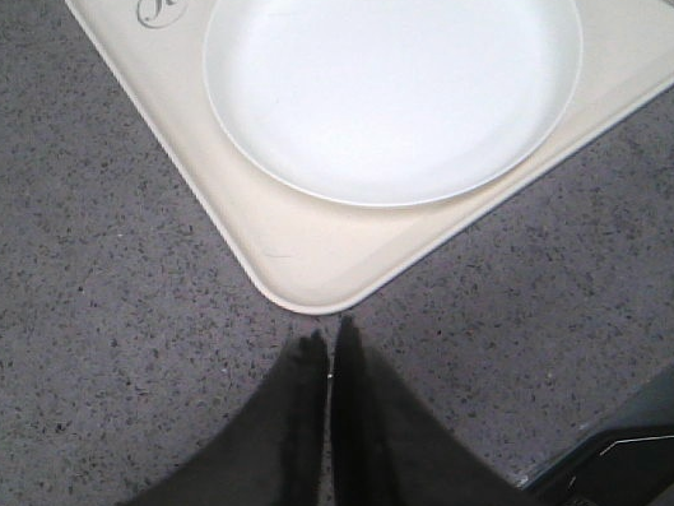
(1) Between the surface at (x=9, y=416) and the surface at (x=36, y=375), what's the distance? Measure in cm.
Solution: Best guess: 1.9cm.
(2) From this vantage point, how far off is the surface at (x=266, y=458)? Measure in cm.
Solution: Estimated at 7.6cm.
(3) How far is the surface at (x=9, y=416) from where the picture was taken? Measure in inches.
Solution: About 10.7in from the camera.
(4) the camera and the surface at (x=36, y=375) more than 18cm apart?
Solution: Yes
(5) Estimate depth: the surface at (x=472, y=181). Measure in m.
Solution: The camera is 0.287m from the surface at (x=472, y=181).
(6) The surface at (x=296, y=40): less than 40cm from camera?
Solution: Yes
